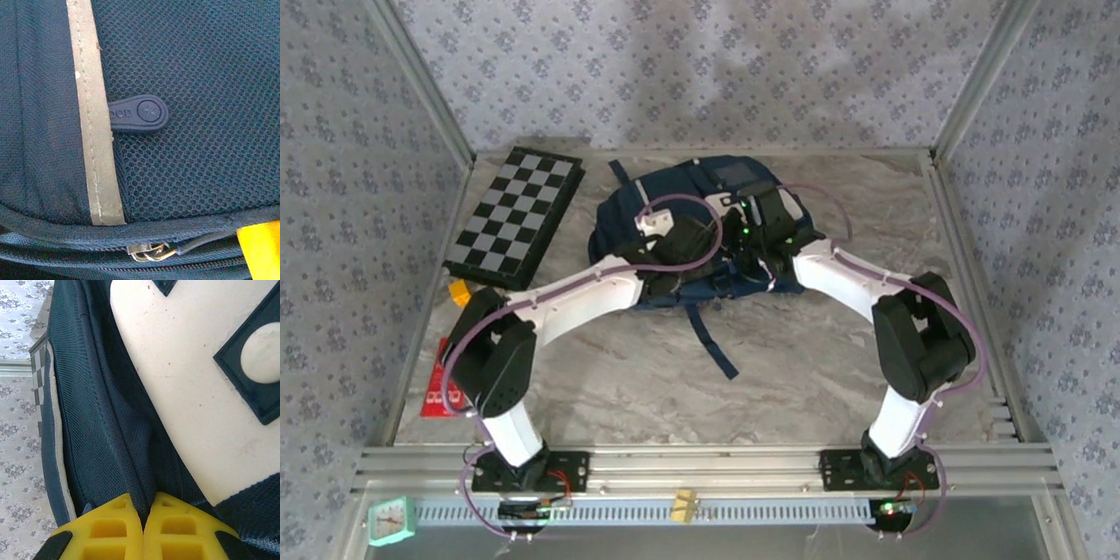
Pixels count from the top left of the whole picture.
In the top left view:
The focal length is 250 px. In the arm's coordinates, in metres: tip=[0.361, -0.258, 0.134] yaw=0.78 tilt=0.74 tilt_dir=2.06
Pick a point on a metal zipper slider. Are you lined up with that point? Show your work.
Metal zipper slider: at (149, 250)
Spot straight below the gripper: (114, 221)
Offset right in the picture ≈ 0.011 m
Offset up in the picture ≈ -0.010 m
Picture right, in the arm's axes = (cos(yaw), sin(yaw)) = (cos(0.78), sin(0.78)) = (0.711, 0.703)
Picture up, in the arm's axes = (-sin(yaw), cos(yaw)) = (-0.703, 0.711)
Move = offset right × picture right + offset up × picture up = 0.011 × (0.711, 0.703) + (-0.010) × (-0.703, 0.711) = (0.015, 0.001) m
Target = tip + move = (0.361, -0.258) + (0.015, 0.001) = (0.376, -0.257) m
Distance to move = √(0.015² + 0.001²) = 0.015 m
Lined up (within 0.02 m)? 0.015 < 0.02, so yes
